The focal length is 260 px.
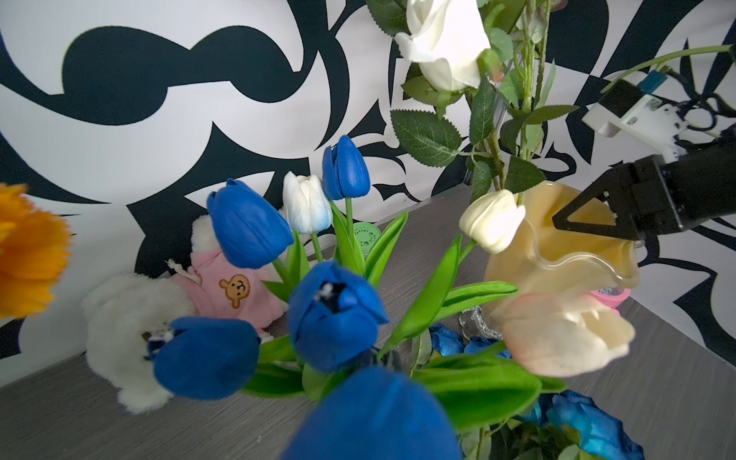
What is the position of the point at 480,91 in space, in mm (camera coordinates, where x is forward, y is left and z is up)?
(174, -72, 83)

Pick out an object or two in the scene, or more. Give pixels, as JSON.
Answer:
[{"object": "small dark-blue tulips", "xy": [330, 314]}]

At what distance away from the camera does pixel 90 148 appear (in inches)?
10.32

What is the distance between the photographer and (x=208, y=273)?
1.099 feet

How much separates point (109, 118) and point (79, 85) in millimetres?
30

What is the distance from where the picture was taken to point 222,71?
0.294m

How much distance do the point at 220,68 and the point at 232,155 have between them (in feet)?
0.327

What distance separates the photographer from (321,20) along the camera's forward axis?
327 mm

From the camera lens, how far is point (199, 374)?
0.107 m

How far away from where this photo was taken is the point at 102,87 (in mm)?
245

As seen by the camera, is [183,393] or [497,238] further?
[497,238]

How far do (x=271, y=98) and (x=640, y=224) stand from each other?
419 mm

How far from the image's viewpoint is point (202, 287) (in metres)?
0.326

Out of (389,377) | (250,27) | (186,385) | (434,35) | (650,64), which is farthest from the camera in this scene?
(650,64)

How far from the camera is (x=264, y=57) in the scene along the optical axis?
0.311 m

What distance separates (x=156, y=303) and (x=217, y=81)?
24.8 centimetres

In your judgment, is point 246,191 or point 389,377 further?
point 246,191

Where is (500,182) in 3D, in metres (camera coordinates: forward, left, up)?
(0.220, -0.107, 0.031)
